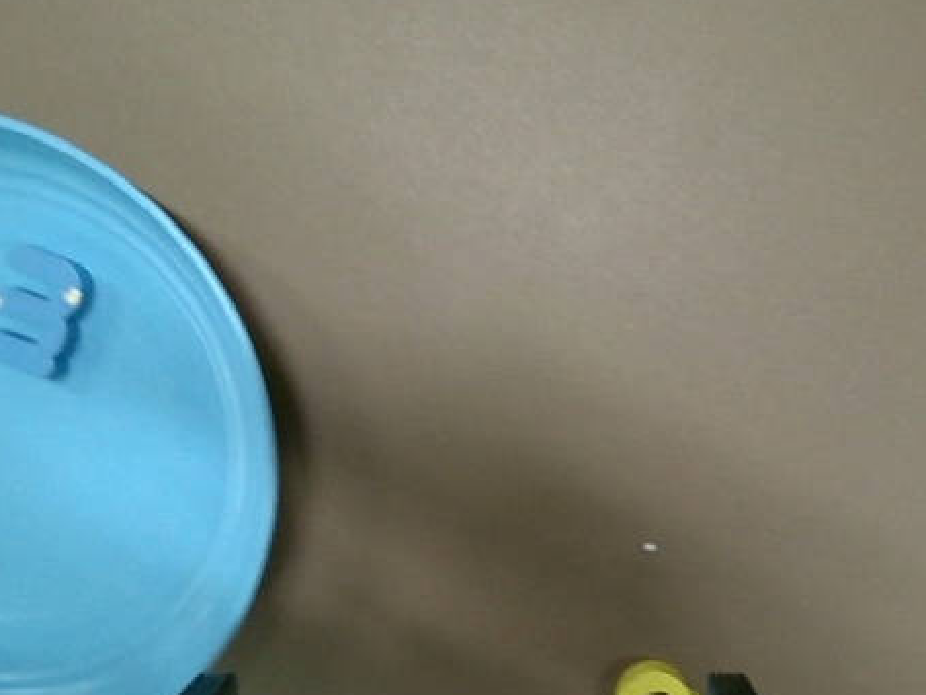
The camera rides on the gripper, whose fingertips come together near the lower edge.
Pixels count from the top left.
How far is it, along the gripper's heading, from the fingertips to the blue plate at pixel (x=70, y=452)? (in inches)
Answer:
~3.3 in.
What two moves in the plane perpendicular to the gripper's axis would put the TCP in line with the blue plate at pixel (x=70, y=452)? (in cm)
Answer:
Left: 13.1 cm and up: 3.6 cm.
